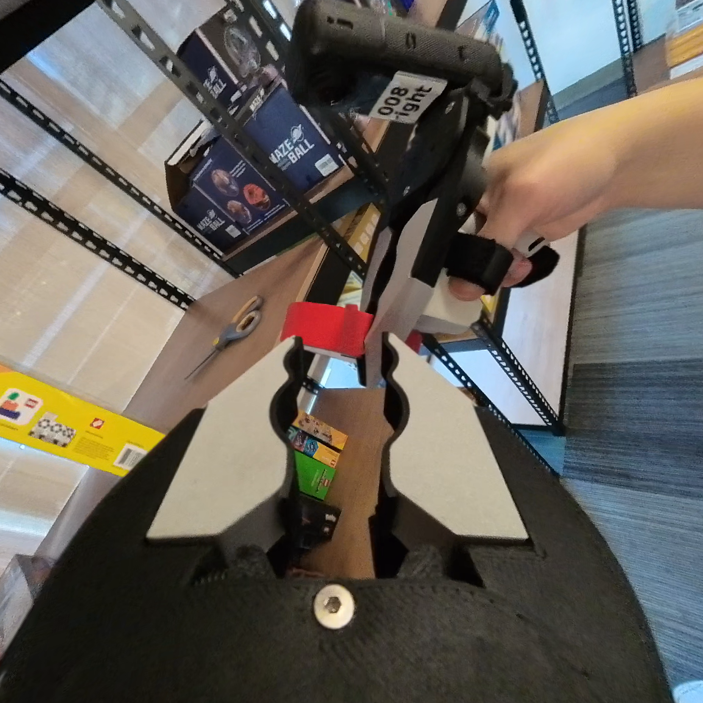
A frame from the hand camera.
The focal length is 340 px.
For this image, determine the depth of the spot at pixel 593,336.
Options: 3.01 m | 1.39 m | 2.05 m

1.39 m

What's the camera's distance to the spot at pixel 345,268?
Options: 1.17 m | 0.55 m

0.55 m

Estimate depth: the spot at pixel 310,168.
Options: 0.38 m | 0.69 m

0.69 m

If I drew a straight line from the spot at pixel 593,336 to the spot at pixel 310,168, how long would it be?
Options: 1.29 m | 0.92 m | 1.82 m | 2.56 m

1.29 m

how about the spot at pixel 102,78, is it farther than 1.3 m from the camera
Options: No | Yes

No

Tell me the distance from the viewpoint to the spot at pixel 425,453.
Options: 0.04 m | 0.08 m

0.08 m

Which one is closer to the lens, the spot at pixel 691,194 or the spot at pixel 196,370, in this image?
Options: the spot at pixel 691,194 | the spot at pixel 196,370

the spot at pixel 691,194

